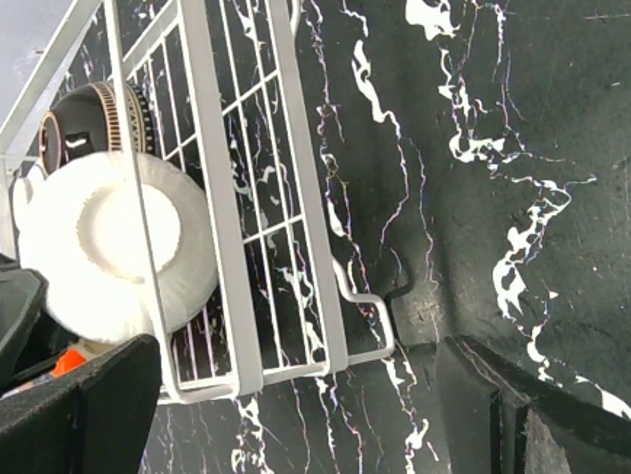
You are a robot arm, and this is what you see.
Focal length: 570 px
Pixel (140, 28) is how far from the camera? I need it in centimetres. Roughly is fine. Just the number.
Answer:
57
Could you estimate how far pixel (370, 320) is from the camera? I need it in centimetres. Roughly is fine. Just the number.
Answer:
34
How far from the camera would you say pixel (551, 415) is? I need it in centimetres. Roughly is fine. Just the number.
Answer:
9
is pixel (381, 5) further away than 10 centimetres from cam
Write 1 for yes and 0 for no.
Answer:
1
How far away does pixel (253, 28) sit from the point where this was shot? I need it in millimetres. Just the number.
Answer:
419
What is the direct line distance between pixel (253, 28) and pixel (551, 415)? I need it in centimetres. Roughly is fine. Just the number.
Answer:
39
